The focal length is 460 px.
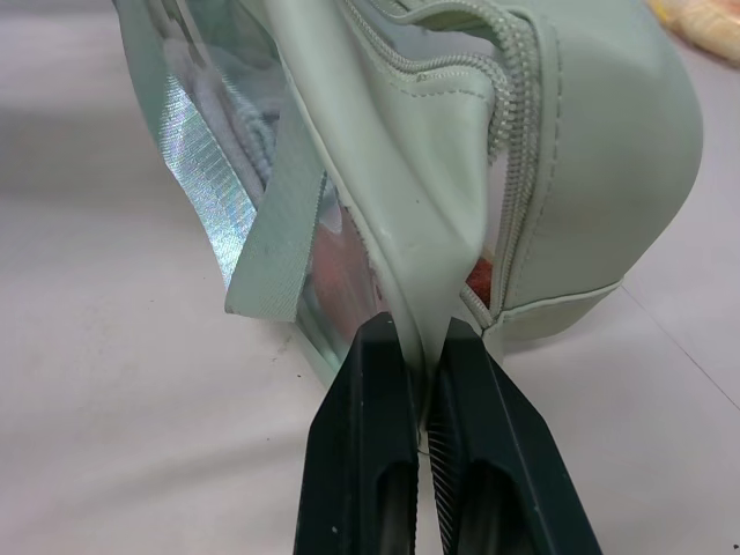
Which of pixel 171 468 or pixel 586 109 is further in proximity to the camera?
pixel 171 468

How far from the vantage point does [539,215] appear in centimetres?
9.0

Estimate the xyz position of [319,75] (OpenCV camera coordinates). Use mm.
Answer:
(-8, -37, 82)

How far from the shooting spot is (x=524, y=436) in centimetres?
6.4

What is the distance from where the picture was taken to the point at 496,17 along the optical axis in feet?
0.25

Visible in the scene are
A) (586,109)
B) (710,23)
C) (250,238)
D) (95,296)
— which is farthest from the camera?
(710,23)

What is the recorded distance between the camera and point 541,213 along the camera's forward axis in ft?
0.29

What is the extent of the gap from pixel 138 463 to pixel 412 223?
0.15 meters

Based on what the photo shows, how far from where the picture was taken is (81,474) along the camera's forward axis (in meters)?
0.16

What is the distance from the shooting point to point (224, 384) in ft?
0.62

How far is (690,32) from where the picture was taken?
0.46 meters

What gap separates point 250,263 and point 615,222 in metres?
0.11

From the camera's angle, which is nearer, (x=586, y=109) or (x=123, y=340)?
(x=586, y=109)

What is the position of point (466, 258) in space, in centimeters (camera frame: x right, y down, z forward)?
(1.7, -0.3, 7.6)

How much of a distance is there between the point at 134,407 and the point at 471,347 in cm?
15.7

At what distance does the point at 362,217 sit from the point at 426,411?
3.3 centimetres

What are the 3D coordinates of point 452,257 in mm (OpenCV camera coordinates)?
(15, -3, 75)

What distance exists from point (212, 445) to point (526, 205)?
0.15 m

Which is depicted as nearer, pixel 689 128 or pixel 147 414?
pixel 689 128

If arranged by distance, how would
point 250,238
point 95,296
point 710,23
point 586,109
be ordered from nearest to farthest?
point 586,109 < point 250,238 < point 95,296 < point 710,23

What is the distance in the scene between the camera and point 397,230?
2.90 inches

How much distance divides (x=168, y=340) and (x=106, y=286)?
0.04 meters

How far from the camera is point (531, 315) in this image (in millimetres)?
127
